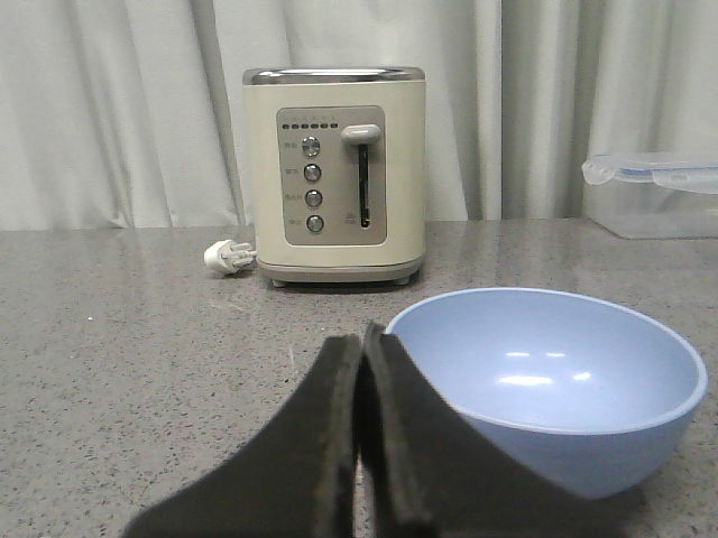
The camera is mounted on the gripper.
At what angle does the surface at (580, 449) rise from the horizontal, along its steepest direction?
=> roughly 78°
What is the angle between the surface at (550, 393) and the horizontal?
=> roughly 30°
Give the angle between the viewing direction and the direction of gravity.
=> roughly 71°
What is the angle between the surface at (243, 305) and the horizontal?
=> roughly 0°
